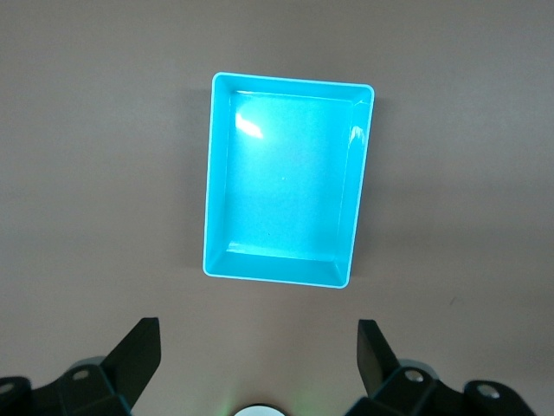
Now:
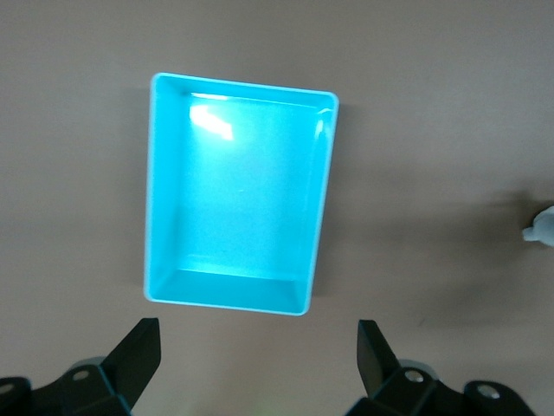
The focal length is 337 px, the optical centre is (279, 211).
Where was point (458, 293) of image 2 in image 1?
[488, 273]
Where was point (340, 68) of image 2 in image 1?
[373, 64]
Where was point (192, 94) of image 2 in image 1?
[239, 93]
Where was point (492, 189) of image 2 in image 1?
[519, 173]
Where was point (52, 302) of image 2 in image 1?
[115, 282]
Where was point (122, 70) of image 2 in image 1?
[179, 73]
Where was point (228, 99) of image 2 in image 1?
[271, 96]
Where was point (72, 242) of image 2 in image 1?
[133, 227]
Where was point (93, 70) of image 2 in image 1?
[155, 74]
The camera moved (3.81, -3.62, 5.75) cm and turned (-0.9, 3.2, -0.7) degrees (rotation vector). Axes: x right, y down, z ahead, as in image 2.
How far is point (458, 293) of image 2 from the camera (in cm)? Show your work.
Same point in image 1: (488, 273)
Lens distortion: small
With the camera's turn undone = (488, 273) rotated by (0.9, -3.2, 0.7) degrees = (462, 268)
Parallax in y = 268 - 293 = -25 px
Pixels from centre = 268 - 211 = 57 px
Depth = (focal length * move down - pixels from centre * move ahead) / parallax = (337 * (-3.62) - 57 * 5.75) / (-25) = (-1219.94 - 327.75) / (-25) = -1547.69 / (-25) = 61.9 cm
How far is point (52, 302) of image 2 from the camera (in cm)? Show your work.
Same point in image 1: (115, 282)
Lens distortion: small
With the camera's turn undone = (115, 282) rotated by (0.9, -3.2, 0.7) degrees = (91, 276)
Parallax in x = 91 - 52 = 39 px
Pixels from centre = 91 - 279 = -188 px
Depth = (focal length * move right - pixels from centre * move ahead) / parallax = (337 * 3.81 - (-188) * 5.75) / 39 = (1283.97 - (-1081)) / 39 = 2364.97 / 39 = 60.6 cm
